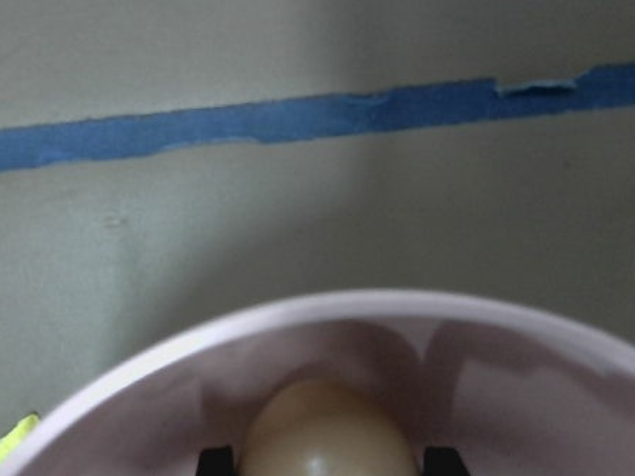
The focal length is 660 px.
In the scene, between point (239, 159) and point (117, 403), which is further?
point (239, 159)

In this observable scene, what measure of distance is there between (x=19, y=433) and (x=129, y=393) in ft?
0.153

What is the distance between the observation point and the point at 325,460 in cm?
12.7

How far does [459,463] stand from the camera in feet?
0.490

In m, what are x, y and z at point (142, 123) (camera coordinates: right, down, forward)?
(-0.041, -0.027, 0.153)

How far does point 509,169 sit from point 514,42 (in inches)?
1.15

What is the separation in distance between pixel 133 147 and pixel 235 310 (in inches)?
1.80

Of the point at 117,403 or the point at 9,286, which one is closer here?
the point at 117,403

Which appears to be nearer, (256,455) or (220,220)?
(256,455)

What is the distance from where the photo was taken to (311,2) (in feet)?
0.498

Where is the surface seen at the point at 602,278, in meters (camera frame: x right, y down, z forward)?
(0.069, 0.010, 0.165)

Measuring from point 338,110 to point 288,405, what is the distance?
6.8 centimetres

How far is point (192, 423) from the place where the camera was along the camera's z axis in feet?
0.494

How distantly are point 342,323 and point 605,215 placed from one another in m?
0.069

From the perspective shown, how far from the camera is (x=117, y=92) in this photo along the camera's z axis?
152 mm

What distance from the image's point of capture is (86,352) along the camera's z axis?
159mm

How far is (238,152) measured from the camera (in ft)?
0.509

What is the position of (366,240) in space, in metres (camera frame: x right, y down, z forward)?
(0.012, 0.001, 0.160)

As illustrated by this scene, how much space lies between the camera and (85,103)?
0.152 m

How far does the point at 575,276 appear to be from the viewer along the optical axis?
16.4cm

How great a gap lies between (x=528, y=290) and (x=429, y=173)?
3.8 cm
